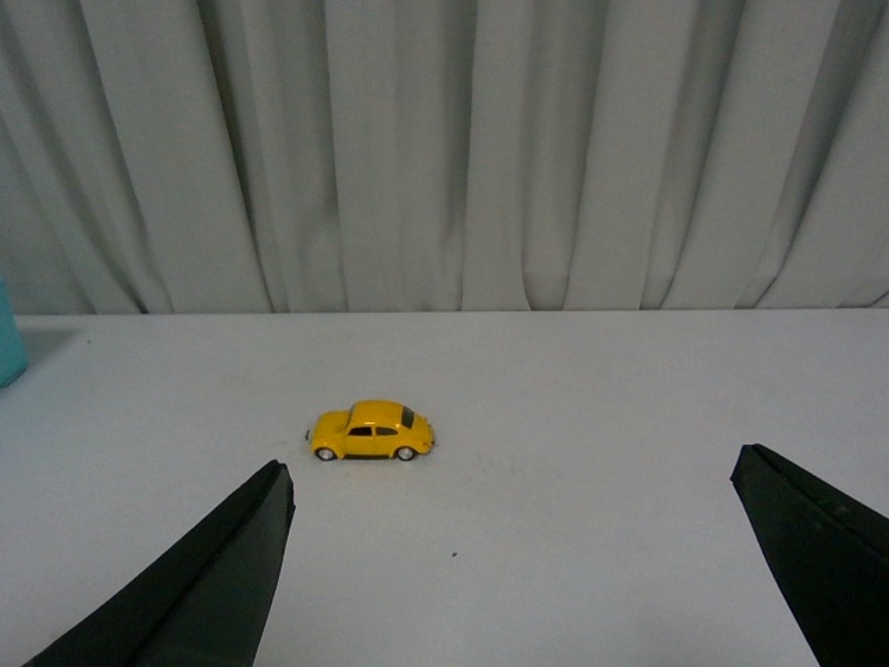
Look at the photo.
The width of the toy @ column 381, row 430 is 46 millimetres.
The camera's distance to the teal bin comes out to 563 millimetres.
A straight line from the teal bin @ column 14, row 361 to the toy @ column 381, row 430 would be 415 millimetres long.
